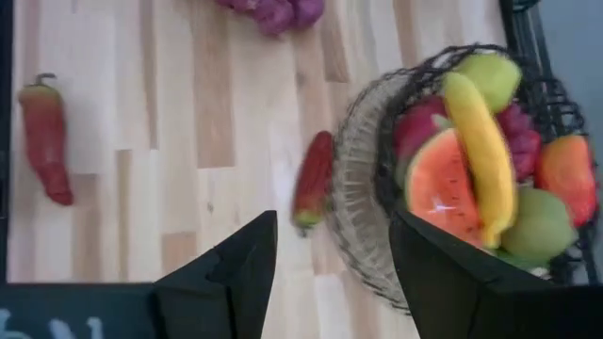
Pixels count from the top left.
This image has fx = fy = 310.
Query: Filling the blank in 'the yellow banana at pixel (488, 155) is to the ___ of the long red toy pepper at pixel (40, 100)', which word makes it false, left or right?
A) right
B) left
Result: B
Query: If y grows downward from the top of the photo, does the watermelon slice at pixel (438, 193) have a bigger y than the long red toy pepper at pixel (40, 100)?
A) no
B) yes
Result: B
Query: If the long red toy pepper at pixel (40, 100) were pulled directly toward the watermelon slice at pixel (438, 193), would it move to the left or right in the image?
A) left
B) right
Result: B
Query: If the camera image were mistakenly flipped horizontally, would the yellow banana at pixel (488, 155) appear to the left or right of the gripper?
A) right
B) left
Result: B
